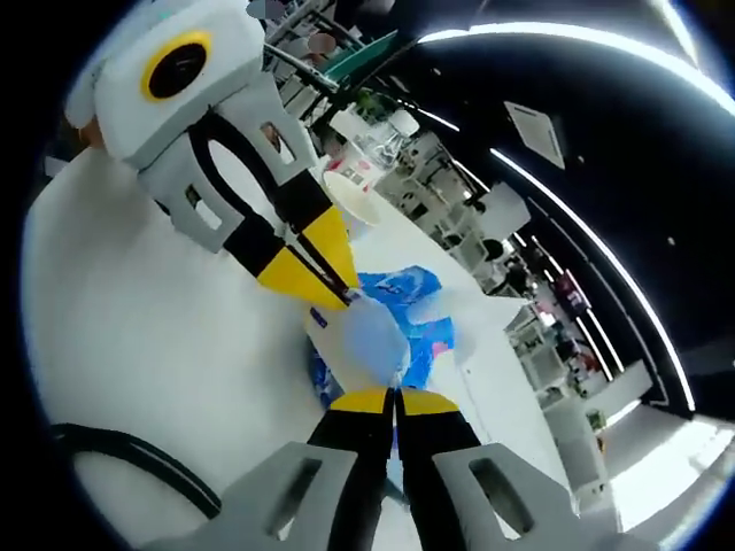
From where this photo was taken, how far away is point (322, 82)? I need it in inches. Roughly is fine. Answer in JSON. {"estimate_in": 21}
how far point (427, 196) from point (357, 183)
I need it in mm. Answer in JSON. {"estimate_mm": 3951}
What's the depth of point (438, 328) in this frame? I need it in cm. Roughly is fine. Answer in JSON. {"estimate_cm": 16}
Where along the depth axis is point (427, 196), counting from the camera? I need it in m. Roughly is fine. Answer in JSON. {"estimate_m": 3.92}
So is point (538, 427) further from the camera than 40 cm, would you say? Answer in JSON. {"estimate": true}
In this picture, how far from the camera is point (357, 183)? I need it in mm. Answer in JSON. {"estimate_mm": 248}
